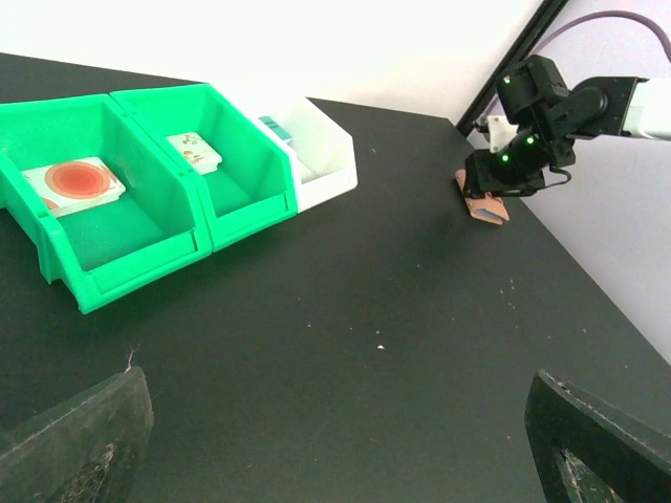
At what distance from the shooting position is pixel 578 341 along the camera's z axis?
0.581 meters

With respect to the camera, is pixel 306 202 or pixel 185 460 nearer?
pixel 185 460

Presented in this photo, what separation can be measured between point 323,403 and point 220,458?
98 millimetres

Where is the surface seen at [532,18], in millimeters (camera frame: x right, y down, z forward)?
(390, -473, 812)

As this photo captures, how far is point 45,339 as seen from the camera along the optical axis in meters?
0.306

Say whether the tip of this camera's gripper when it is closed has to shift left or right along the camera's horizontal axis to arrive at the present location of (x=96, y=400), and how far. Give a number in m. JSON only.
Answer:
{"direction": "left", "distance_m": 0.045}

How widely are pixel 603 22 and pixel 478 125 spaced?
0.372m

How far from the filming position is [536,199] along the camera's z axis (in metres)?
0.860

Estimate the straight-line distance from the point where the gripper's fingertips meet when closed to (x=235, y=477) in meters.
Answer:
0.251

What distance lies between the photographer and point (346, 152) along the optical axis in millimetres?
539

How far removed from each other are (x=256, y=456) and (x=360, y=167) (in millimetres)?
457

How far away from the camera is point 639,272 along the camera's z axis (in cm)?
72.1

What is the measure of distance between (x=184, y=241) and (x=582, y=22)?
0.820 metres

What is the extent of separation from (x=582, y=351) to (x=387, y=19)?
0.601m

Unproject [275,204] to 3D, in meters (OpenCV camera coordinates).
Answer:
(-0.066, -0.054, 0.445)

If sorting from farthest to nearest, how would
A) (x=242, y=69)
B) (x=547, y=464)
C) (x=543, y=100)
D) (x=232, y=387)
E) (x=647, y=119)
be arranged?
(x=242, y=69) → (x=543, y=100) → (x=647, y=119) → (x=232, y=387) → (x=547, y=464)

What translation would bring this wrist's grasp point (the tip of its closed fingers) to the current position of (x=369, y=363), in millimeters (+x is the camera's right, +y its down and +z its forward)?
(32, 75, 317)

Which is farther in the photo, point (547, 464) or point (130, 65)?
point (130, 65)

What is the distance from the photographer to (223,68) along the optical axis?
63.0 cm

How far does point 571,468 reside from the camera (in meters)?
0.081

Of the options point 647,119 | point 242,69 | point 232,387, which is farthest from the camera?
point 242,69

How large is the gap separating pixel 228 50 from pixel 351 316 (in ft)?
1.463

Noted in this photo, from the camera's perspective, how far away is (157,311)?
35.7cm

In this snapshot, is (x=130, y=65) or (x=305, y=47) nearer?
(x=130, y=65)

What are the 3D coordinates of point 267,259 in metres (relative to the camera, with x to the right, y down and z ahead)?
(-0.075, 0.005, 0.447)

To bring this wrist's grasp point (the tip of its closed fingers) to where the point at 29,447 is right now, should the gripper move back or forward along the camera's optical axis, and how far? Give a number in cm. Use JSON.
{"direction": "back", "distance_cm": 3.5}

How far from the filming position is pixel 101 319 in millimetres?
333
